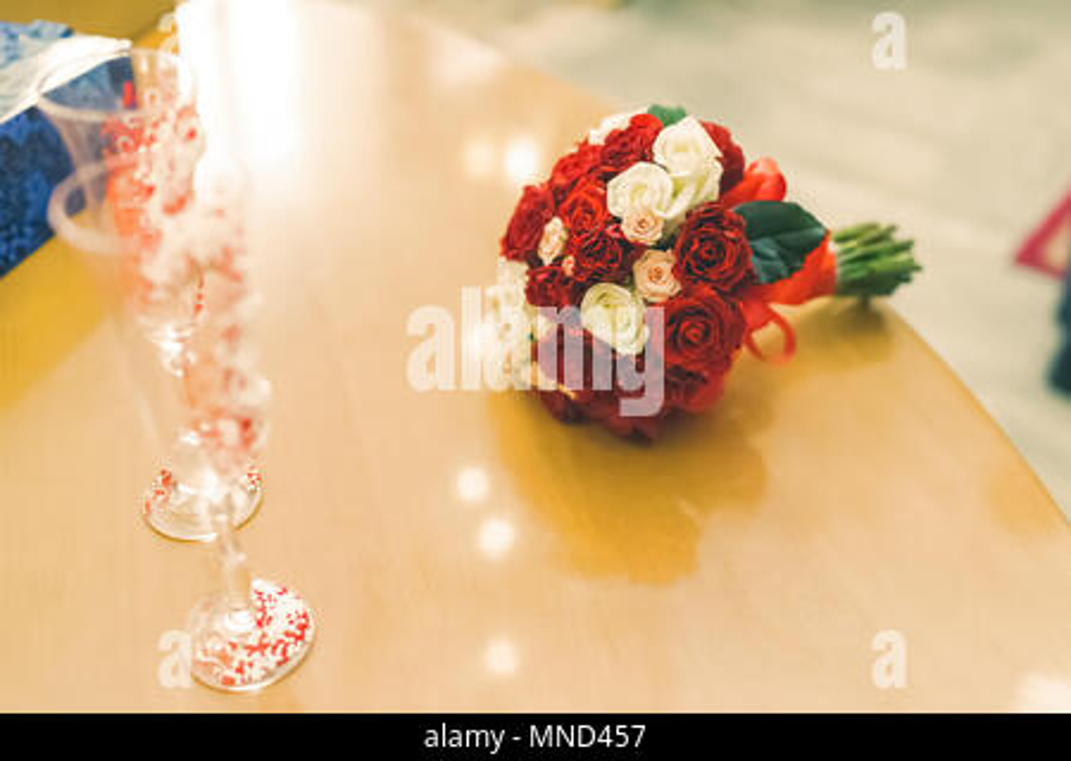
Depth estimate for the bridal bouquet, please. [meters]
0.871 m

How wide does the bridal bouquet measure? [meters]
0.224 m

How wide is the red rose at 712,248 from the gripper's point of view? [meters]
0.047 m

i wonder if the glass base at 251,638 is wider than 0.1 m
nope

